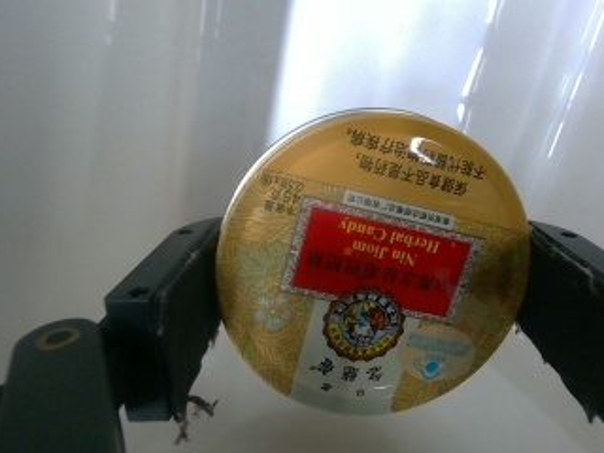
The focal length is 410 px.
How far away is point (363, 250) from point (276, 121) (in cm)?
10.4

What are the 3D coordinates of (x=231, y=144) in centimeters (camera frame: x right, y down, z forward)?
(-2.9, -3.4, 17.3)

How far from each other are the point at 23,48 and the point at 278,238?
0.149 metres

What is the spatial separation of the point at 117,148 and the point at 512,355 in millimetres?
213

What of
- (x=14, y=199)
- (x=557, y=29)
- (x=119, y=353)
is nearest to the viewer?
(x=119, y=353)

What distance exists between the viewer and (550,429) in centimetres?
22.3

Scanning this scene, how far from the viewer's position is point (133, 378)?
2.72 inches

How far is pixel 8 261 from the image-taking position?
19.3 cm

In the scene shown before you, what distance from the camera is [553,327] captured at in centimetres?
7.9

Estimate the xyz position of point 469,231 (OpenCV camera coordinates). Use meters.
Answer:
(0.032, 0.001, 0.077)

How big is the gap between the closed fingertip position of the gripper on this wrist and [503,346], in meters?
0.140

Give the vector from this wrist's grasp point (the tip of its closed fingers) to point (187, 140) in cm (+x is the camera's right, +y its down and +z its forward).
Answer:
(-6.3, -4.2, 6.1)

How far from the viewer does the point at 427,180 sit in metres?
0.075

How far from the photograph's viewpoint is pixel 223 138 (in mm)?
172

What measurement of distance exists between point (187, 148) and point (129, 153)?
0.97 inches

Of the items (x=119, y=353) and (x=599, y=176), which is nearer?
(x=119, y=353)

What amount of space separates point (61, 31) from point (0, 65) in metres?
0.028

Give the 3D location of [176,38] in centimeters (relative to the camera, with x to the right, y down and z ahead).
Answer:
(-4.8, -7.2, 15.9)

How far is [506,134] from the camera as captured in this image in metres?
0.168

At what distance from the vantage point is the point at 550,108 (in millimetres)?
164

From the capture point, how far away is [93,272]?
195 millimetres

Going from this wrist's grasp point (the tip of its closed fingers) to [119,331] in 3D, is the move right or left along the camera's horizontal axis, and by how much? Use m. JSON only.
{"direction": "left", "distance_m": 0.045}

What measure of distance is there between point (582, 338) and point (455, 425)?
180mm

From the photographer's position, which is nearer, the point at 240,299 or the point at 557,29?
the point at 240,299

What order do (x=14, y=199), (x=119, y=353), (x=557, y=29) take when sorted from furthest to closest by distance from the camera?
(x=14, y=199) → (x=557, y=29) → (x=119, y=353)

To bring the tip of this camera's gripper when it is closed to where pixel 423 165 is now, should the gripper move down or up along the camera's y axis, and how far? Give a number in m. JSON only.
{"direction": "up", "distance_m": 0.018}

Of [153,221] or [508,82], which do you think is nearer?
[508,82]
